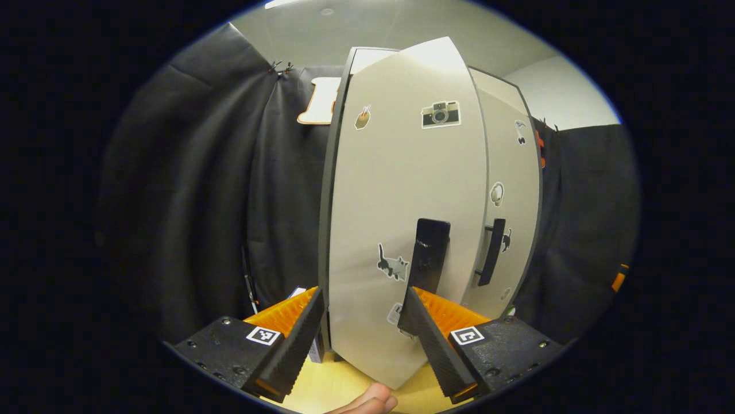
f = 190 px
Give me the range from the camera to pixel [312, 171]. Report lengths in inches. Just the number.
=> 26.2
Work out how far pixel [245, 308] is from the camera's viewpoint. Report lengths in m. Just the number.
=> 0.552
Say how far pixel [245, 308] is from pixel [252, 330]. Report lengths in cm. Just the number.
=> 79.3
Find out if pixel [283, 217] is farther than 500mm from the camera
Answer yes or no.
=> Yes.
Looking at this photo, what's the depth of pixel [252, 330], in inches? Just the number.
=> 2.4
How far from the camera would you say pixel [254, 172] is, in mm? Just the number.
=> 621
